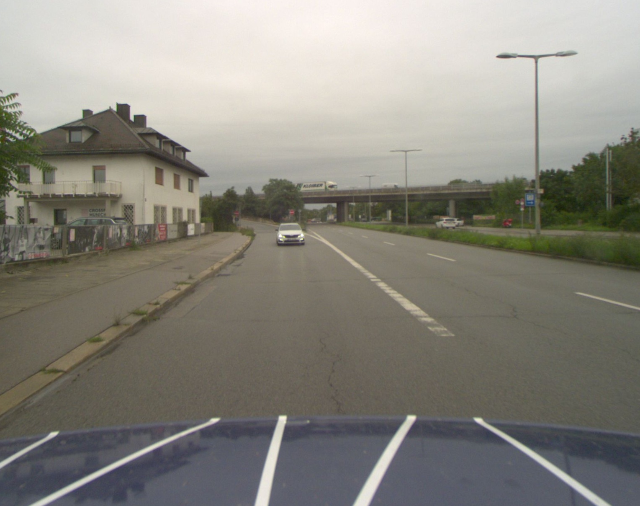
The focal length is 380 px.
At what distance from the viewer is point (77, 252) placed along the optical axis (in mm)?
12373

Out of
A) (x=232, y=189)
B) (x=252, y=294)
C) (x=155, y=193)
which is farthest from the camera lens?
(x=232, y=189)

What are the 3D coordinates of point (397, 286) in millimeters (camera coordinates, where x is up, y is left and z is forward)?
(-731, -1683, 8921)

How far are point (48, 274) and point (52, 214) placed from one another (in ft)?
69.4

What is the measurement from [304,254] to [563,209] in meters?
41.2

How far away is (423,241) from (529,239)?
253 inches

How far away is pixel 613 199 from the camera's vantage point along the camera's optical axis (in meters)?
44.5

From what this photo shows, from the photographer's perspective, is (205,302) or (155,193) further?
(155,193)

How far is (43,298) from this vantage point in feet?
24.2

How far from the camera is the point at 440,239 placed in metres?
23.9

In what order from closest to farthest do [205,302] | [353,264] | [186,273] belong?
[205,302]
[186,273]
[353,264]

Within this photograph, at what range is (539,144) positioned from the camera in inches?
672

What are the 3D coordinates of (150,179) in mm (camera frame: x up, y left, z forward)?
(5576, 13089, 27470)

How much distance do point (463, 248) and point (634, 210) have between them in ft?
87.4

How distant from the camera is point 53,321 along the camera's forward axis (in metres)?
5.96

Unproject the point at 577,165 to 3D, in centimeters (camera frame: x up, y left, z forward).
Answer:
(1164, -3321, 5277)

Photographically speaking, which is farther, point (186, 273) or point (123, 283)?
point (186, 273)

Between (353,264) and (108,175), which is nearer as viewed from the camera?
(353,264)

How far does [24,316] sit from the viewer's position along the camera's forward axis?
601 cm

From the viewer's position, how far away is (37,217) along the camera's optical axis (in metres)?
26.8

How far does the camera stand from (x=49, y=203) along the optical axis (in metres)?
26.7

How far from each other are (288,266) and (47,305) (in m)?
7.40

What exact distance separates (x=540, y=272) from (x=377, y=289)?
4745mm
